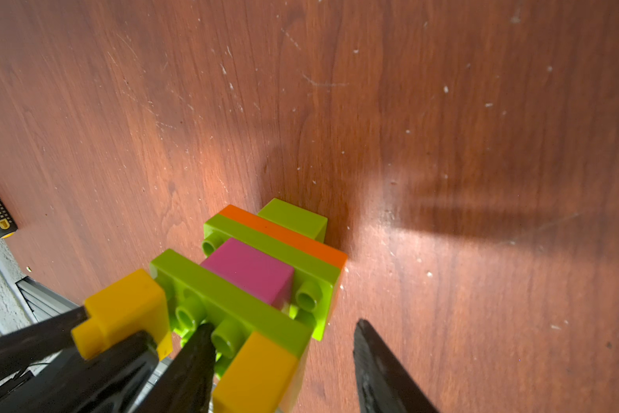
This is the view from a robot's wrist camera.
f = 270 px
Q: tell me up or down in the wrist image to point at the pink block
Reply in plain English.
A: Move up in the image.
